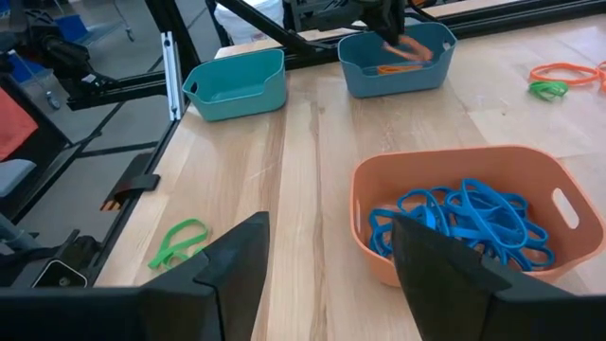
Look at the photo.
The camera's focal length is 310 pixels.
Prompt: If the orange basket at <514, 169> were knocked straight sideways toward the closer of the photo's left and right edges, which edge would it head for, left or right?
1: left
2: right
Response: 2

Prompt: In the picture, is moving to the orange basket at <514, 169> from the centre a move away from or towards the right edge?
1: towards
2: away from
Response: 1

